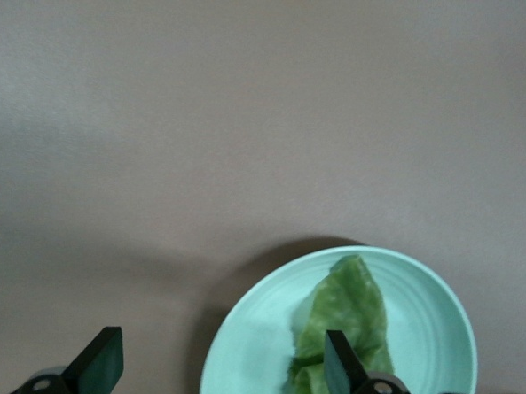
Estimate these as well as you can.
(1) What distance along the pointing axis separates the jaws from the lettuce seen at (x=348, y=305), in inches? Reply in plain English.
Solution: The forward offset of the lettuce seen at (x=348, y=305) from the gripper's fingertips along the gripper's pointing direction is 2.7in.
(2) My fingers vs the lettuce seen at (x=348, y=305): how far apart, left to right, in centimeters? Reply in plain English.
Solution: Laterally, the lettuce seen at (x=348, y=305) lies away from the gripper tips by 8.0cm to the right.
